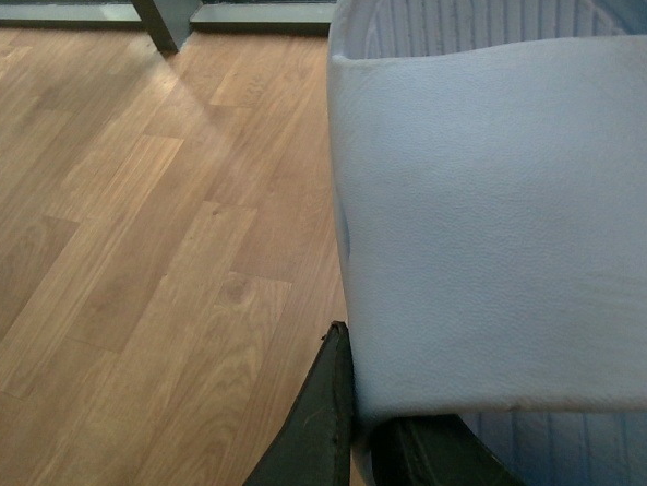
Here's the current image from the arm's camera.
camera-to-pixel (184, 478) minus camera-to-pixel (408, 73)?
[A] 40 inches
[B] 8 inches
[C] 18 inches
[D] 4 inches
C
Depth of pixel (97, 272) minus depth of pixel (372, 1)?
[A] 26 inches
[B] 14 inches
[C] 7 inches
A
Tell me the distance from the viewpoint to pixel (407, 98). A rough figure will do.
3 inches
